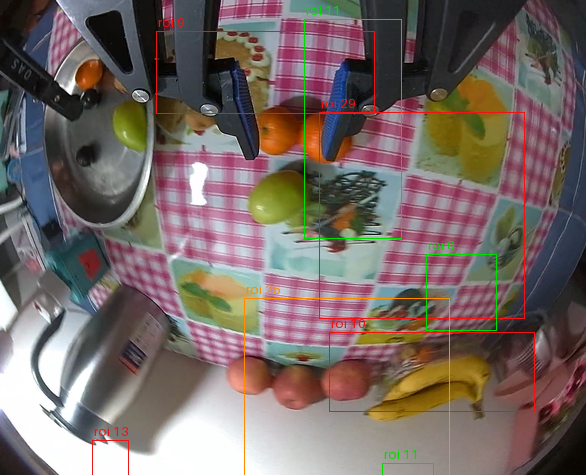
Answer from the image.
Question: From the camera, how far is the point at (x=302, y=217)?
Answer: 8.5 inches

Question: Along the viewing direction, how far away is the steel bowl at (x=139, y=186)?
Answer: 7.0 inches

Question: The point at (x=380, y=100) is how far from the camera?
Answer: 2.5 inches

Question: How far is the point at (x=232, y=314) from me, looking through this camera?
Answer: 11.5 inches

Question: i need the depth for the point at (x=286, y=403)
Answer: 12.1 inches

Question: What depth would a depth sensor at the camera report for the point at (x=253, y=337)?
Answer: 12.4 inches

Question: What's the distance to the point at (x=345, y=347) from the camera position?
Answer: 12.3 inches

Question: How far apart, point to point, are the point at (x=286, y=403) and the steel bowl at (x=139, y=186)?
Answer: 14.4 inches

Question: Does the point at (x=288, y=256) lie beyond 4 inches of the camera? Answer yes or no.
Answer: yes

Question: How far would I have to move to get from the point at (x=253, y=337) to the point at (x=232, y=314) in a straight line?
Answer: 2.1 inches

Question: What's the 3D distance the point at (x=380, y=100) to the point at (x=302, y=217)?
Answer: 6.2 inches

